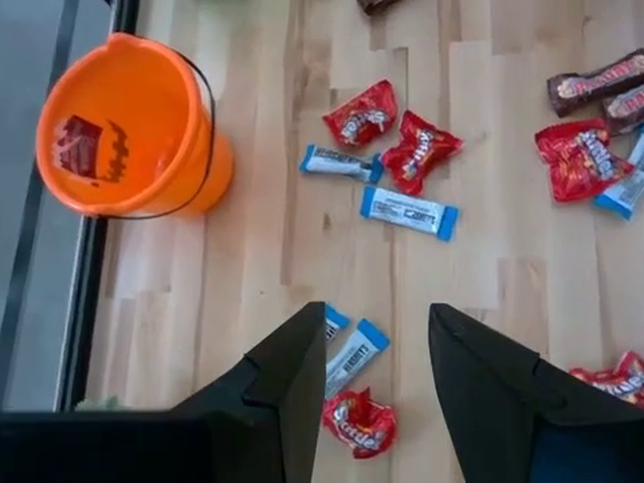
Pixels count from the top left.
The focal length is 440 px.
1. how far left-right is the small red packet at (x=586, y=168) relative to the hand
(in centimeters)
From here, 21.5 cm to the right.
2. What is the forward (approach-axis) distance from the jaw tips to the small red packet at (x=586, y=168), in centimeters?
Roughly 29.9 cm.
